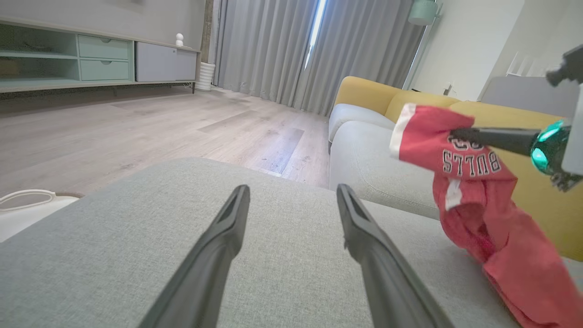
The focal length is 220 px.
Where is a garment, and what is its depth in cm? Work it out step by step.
Position in the image: (473, 182)
Edges: (453, 242), (514, 202)
Size in pixels = √((514 − 453)² + (242 − 202)²) = 73 px
Real size ≈ 8.6 cm
Depth = focal length × real size / size in pixels = 220 × 8.6 / 73 = 25.9 cm
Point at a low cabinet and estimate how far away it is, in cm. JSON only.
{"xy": [104, 59], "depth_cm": 152.1}
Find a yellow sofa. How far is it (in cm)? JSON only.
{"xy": [364, 94], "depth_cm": 261.6}
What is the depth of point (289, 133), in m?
2.153
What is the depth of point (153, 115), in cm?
168.6
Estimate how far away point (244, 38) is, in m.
3.363
